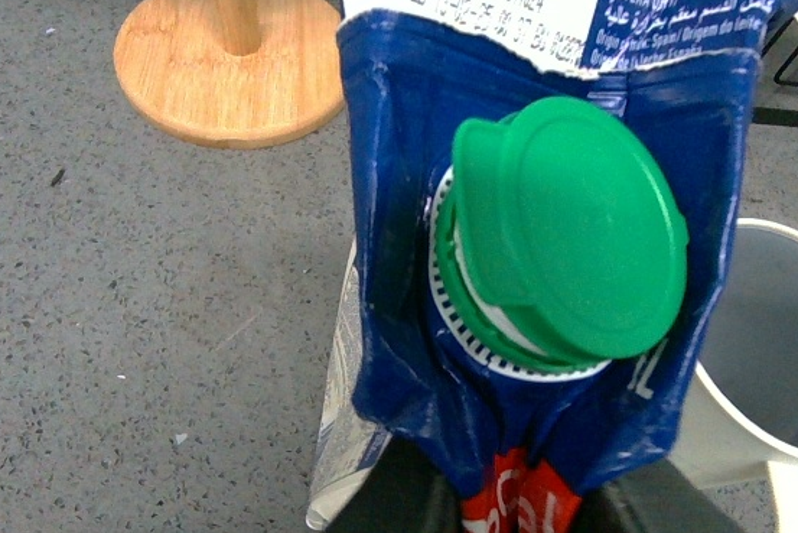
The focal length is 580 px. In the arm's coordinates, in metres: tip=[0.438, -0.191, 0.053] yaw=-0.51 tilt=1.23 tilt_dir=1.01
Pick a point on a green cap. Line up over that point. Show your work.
Green cap: pixel (562, 236)
Spot straight below the gripper: (502, 363)
Offset right in the picture: about -0.007 m (as if seen from straight overhead; perspective puts the point's pixel right of the landing spot)
Offset up in the picture: about -0.013 m (as if seen from straight overhead; perspective puts the point's pixel above the landing spot)
Picture right, in the arm's axes = (cos(yaw), sin(yaw)) = (cos(-0.51), sin(-0.51)) = (0.873, -0.488)
Picture up, in the arm's axes = (-sin(yaw), cos(yaw)) = (0.488, 0.873)
Move = offset right * picture right + offset up * picture up = -0.007 * (0.873, -0.488) + (-0.013) * (0.488, 0.873) = (-0.012, -0.008) m
Goal = tip + move = (0.438, -0.191) + (-0.012, -0.008) = (0.426, -0.199) m
Length of the move = sqrt((-0.012)^2 + (-0.008)^2) = 0.014 m
Already lined up (within 0.02 m)? 0.014 < 0.02, so yes
